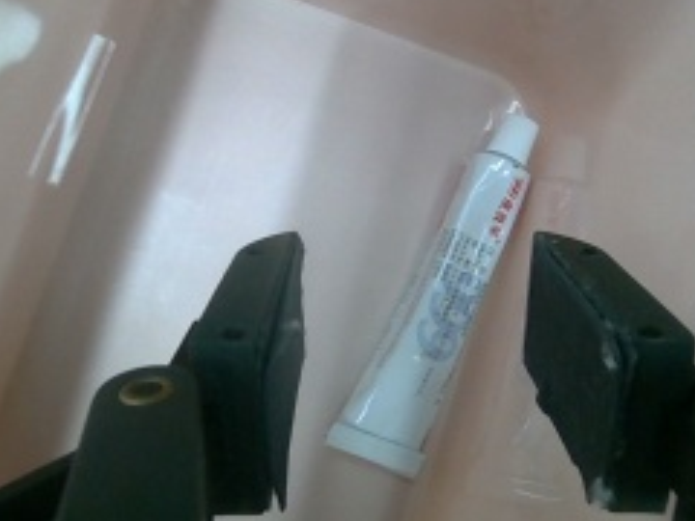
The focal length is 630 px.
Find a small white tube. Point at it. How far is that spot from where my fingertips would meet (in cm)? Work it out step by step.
Where the fingertips would meet: at (410, 285), depth ~ 11.4 cm
Small white tube: at (441, 305), depth ~ 21.5 cm
Ahead = object depth - fingertip depth = 21.5 - 11.4 = 10.1 cm
Right of the fingertips ~ 1.9 cm
Down from the fingertips ~ 1.4 cm
Straight-line distance = sqrt(ahead**2 + right**2 + down**2) = sqrt(10.1**2 + 1.9**2 + 1.4**2) = 10.4 cm
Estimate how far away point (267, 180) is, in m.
0.220
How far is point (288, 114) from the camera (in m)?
0.223
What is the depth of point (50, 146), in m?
0.198
